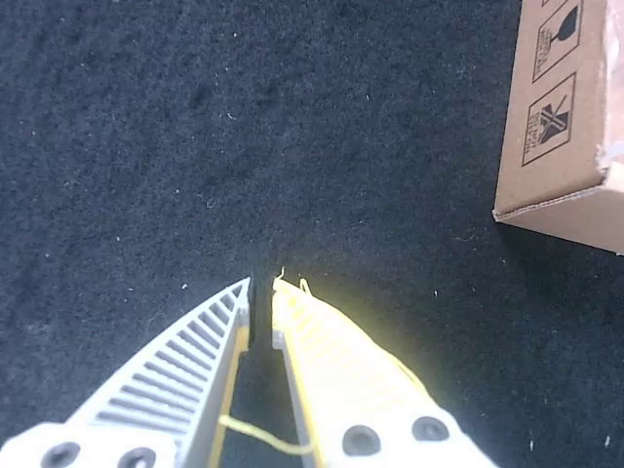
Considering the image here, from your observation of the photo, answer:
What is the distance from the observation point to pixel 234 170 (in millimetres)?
184

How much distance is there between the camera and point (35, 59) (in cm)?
19.2

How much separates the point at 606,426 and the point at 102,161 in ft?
0.73

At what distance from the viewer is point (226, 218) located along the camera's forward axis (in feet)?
0.59

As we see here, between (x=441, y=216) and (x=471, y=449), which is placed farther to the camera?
(x=441, y=216)

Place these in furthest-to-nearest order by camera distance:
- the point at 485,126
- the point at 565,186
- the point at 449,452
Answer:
the point at 485,126, the point at 565,186, the point at 449,452

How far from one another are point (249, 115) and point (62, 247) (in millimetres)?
92

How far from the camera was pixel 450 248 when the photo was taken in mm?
178

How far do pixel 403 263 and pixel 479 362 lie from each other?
0.05m

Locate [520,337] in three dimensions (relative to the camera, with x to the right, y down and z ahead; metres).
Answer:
(0.084, 0.042, 0.171)

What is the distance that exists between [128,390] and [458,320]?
125 mm

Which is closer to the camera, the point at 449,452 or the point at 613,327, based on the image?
the point at 449,452

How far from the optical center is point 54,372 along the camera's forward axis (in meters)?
0.17

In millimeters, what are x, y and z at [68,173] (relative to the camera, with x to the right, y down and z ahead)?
(-95, -23, 182)

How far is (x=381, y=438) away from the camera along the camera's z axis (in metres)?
0.08

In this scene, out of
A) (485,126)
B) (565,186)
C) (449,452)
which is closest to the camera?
(449,452)

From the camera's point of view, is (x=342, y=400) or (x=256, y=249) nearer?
(x=342, y=400)

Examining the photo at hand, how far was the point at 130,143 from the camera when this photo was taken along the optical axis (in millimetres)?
186

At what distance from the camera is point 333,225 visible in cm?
17.8

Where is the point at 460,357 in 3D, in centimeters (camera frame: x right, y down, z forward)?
(6.0, 4.8, 16.8)

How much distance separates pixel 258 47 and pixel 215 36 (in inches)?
0.79

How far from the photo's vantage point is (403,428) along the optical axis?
78 mm

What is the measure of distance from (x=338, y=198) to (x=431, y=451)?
11.8cm
